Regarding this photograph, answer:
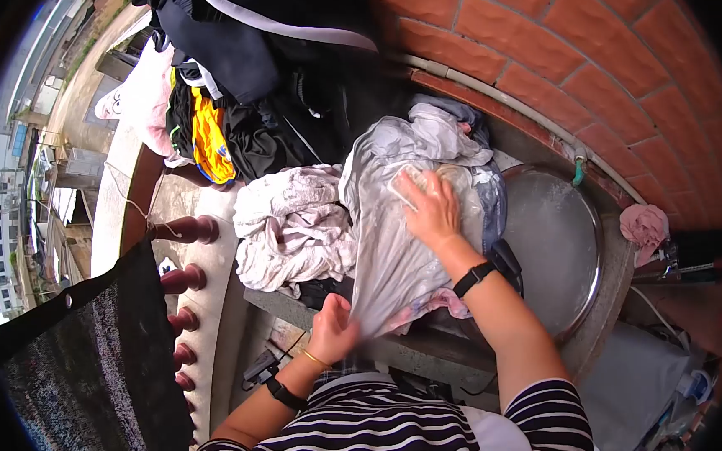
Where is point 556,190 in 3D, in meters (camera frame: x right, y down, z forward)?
(0.450, -0.085, 0.464)

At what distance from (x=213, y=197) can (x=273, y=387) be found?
89.2cm

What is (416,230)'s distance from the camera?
0.460 metres

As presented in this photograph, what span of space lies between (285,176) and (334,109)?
0.142 m

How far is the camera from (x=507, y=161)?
0.591 m

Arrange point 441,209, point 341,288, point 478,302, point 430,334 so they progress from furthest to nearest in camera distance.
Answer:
point 430,334 > point 341,288 > point 441,209 > point 478,302

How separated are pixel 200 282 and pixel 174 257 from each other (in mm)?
4839

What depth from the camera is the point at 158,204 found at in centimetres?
441.1

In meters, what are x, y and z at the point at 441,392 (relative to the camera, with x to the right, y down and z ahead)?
(0.203, 0.424, 0.528)

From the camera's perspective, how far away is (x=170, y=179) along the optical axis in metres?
4.407

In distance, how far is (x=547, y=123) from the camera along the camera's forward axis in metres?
0.379

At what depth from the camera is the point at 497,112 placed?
1.380 feet

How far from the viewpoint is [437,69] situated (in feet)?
1.341

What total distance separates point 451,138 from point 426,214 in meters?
0.143

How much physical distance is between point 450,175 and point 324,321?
35.4cm

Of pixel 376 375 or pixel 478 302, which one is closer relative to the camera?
pixel 478 302

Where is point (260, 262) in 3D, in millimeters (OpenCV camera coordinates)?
(-181, 66, 436)

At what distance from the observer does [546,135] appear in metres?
0.402

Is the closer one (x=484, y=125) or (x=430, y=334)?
(x=484, y=125)

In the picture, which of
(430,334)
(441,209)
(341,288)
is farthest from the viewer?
(430,334)

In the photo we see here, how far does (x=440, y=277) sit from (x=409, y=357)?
0.548ft

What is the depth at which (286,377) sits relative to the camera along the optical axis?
0.340 m

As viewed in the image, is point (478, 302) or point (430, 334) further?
point (430, 334)
